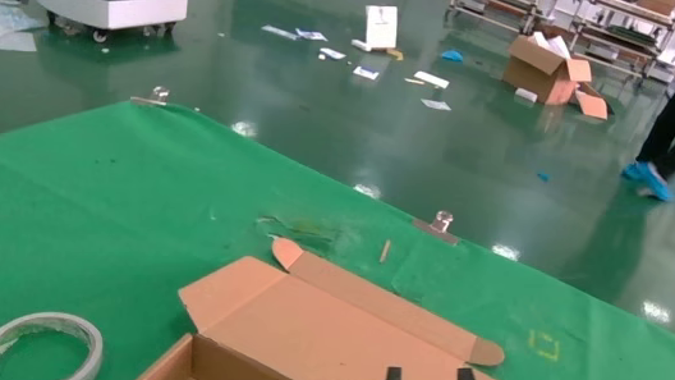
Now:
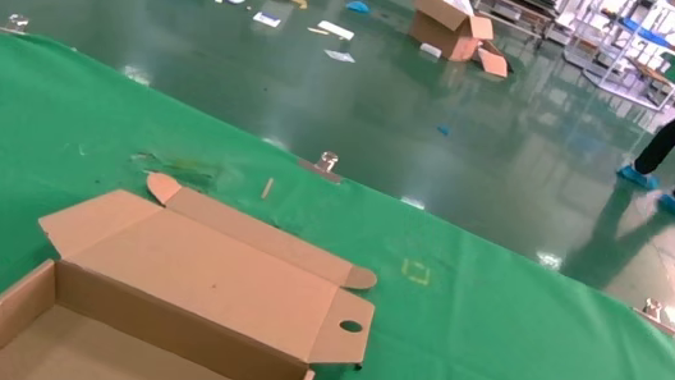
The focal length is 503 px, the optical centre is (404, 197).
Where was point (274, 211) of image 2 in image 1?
[393, 276]
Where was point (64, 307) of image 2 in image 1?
out of view
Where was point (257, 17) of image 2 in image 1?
[357, 71]
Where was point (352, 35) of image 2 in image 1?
[447, 83]
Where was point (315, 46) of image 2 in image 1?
[411, 96]
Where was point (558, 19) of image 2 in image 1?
[659, 57]
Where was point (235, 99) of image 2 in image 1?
[337, 150]
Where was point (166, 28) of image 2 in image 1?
[275, 86]
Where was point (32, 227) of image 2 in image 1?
[171, 297]
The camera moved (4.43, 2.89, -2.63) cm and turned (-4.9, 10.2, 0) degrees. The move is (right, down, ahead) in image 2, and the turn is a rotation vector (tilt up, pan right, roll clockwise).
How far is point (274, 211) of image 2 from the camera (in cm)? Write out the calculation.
In image 1: (393, 276)
Lens distortion: small
Without the rotation = (393, 276) rotated by (4.9, -10.2, 0) degrees = (303, 233)
Parallax in x = 303 - 274 = 29 px
Pixels from centre = 303 - 404 = -101 px
Depth = (focal length × move right - pixels from centre × move ahead) / parallax = (503 × 4.43 - (-101) × (-2.63)) / 29 = (2228.29 - 265.63) / 29 = 1962.66 / 29 = 67.7 cm
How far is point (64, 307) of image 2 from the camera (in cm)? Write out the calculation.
In image 1: out of view, so can't triangulate
Depth ≈ 44.9 cm
